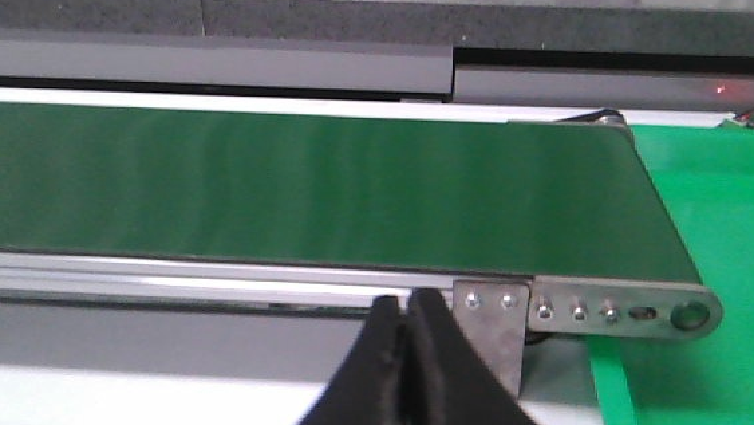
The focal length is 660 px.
distance, fingertips to the green tray at <722, 416> (millimeters): 255
